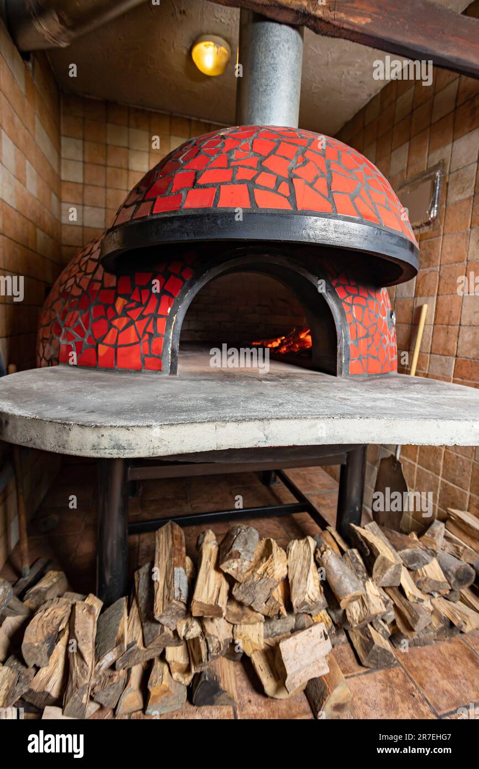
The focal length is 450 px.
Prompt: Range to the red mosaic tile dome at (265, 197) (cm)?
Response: 139.2

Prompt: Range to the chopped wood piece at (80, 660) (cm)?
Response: 134.8

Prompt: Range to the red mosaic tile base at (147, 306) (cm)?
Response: 169.9

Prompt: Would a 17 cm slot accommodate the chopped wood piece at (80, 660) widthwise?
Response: Yes

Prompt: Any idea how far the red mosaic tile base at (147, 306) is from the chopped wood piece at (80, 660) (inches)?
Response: 46.7

